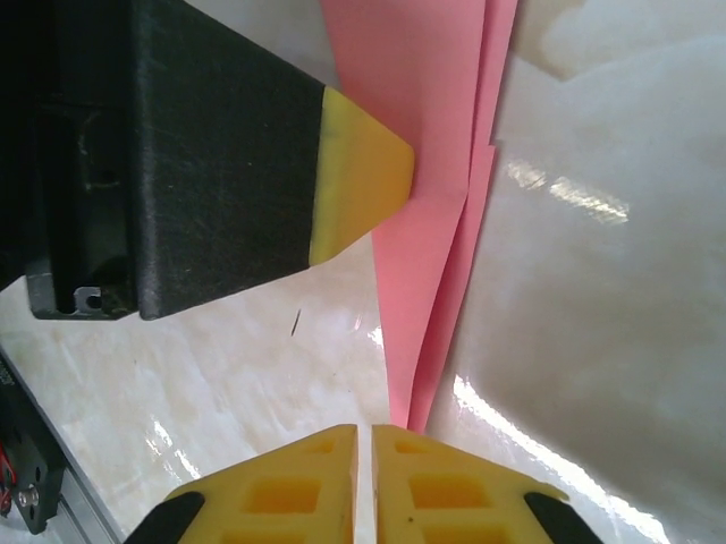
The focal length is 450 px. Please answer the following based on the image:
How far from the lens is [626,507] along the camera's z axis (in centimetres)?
9.7

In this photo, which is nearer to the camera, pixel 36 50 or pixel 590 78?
pixel 36 50

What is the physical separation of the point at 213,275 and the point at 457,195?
0.206 ft

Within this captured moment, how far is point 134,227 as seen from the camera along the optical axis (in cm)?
7.5

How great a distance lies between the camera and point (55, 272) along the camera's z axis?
79 mm

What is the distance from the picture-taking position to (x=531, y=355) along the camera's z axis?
105mm

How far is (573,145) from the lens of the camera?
0.315 ft

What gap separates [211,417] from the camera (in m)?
0.178

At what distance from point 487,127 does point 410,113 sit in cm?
2.2

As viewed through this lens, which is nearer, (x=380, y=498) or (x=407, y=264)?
(x=380, y=498)

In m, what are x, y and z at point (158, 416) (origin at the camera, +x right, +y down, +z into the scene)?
(-0.093, 0.063, 0.201)

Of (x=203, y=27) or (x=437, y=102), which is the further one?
(x=437, y=102)

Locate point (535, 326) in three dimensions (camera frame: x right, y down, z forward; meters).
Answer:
(0.040, 0.012, 0.104)

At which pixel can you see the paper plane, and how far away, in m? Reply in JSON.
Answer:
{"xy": [425, 170], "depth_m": 0.116}

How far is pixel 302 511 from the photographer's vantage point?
2.81 inches

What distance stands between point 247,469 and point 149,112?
57 mm

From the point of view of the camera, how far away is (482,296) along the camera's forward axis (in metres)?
0.111

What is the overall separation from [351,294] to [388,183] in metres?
0.041
